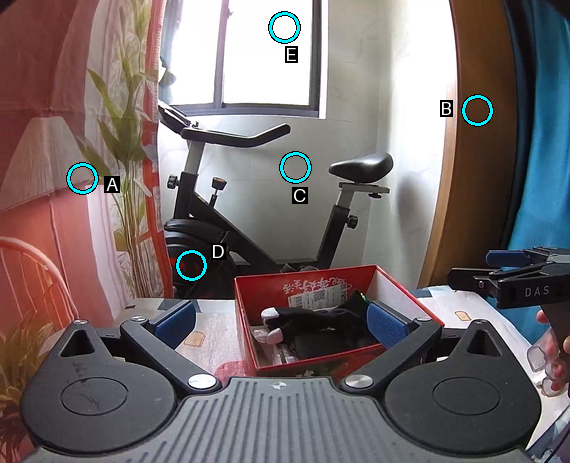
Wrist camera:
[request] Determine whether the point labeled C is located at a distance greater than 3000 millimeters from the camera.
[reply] No.
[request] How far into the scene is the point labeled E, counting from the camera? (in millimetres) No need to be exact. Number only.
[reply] 1092
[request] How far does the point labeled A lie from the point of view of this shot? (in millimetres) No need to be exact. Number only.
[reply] 384
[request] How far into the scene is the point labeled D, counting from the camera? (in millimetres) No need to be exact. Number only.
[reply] 1015
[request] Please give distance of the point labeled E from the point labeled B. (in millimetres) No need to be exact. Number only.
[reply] 1078
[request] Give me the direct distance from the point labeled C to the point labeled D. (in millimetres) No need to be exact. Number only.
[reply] 643
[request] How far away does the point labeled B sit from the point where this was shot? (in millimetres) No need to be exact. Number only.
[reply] 570
